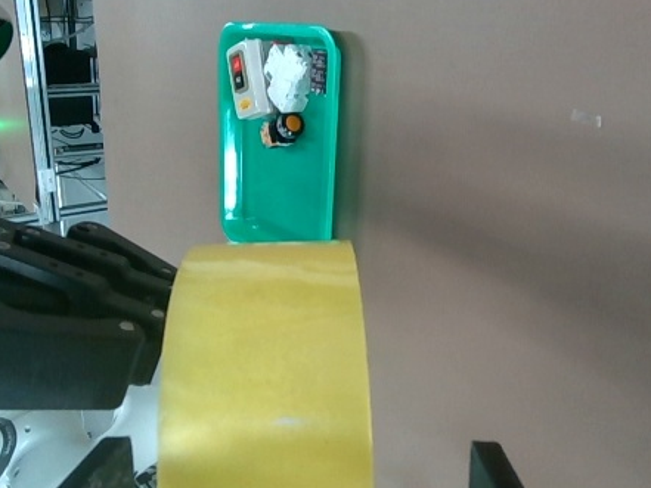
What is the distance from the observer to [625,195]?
0.471 metres

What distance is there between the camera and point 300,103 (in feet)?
2.431

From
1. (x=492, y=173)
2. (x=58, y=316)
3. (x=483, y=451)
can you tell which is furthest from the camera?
(x=492, y=173)

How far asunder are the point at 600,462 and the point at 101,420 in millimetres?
620

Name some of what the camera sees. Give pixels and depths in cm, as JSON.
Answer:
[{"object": "tape", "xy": [264, 406], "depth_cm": 15.1}]

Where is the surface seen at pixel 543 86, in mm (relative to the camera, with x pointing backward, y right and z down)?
(-509, 197, -143)

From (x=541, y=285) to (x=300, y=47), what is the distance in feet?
1.328

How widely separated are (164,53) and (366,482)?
1.049 metres

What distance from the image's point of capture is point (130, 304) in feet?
0.745

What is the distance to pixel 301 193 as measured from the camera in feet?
2.612

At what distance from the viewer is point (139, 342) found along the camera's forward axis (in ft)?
0.695

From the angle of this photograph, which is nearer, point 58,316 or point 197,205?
point 58,316

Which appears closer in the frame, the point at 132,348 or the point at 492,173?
the point at 132,348

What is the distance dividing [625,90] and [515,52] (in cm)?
10.9

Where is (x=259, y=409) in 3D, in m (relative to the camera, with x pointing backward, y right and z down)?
(-0.150, -0.017, 0.043)

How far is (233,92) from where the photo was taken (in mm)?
810

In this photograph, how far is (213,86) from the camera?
0.948 meters

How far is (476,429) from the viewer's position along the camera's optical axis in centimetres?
65.2
